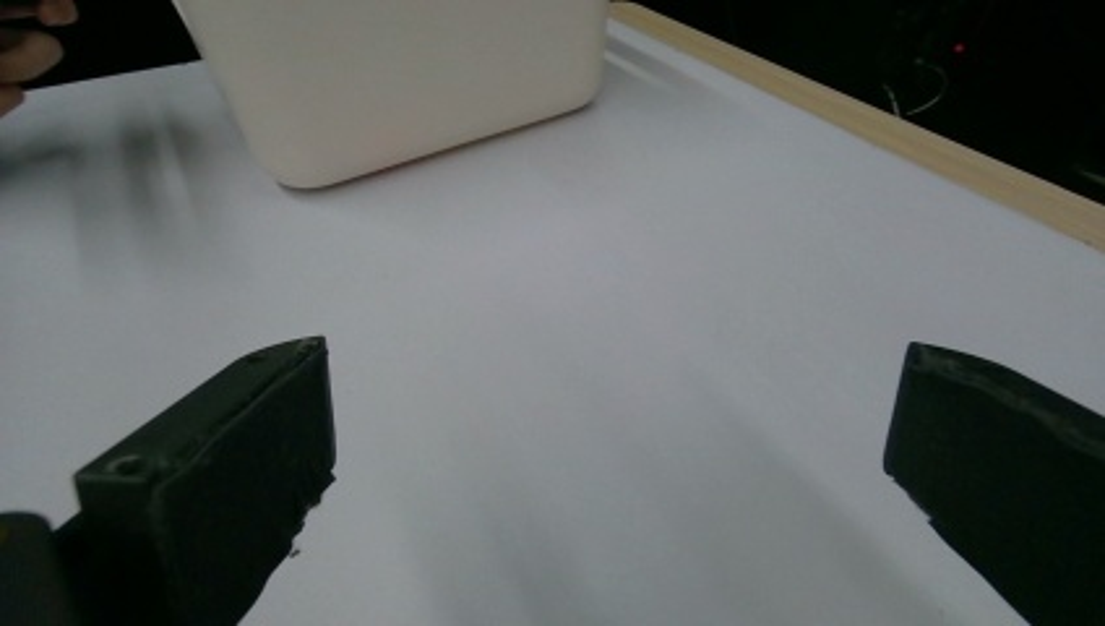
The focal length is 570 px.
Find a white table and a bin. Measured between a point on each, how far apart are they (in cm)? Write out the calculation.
White table: at (678, 327), depth ≈ 26.5 cm
Bin: at (392, 79), depth ≈ 31.5 cm
Gap in the image plane ≈ 20.2 cm
Depth gap = 31.5 - 26.5 = 5.0 cm
Total distance = √(gap in the image plane² + depth gap²) = √(20.2² + 5.0²) = 20.8 cm
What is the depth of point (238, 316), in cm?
27.6
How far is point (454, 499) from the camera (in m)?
0.21
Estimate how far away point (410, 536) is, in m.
0.20
